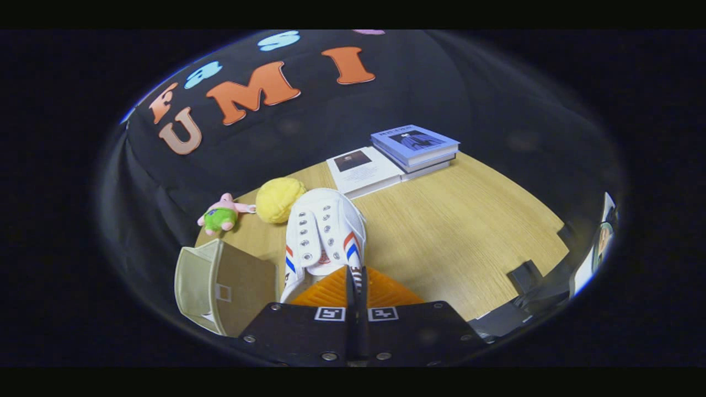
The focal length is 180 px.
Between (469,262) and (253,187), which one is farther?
(253,187)

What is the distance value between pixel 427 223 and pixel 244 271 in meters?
0.370

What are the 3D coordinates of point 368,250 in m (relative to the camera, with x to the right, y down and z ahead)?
(0.019, 0.098, 0.337)

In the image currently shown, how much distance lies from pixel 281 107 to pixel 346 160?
0.377 meters

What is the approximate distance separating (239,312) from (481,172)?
0.646 m

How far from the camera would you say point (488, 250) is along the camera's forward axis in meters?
0.251

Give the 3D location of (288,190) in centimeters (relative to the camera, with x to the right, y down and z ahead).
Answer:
(-17.4, -4.4, 42.8)

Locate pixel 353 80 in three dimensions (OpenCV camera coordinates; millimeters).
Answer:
(-18, -573, 556)

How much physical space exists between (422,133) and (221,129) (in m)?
0.801

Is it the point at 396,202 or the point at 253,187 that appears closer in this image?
the point at 396,202

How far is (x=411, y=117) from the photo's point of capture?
72.2cm

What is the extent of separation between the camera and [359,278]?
0.399 ft

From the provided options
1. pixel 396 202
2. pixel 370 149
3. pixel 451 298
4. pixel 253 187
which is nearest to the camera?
pixel 451 298

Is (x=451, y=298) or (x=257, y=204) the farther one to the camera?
(x=257, y=204)

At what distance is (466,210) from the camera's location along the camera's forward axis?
33.6 cm

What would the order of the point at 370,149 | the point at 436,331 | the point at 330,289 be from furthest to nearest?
1. the point at 370,149
2. the point at 330,289
3. the point at 436,331

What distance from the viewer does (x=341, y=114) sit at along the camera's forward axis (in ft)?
2.155

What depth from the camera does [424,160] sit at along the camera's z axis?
1.374 feet

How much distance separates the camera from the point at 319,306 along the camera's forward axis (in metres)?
0.081

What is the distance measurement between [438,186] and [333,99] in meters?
0.559

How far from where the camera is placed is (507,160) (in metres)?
0.775

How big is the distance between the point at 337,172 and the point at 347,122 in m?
0.322

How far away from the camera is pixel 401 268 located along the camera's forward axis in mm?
288
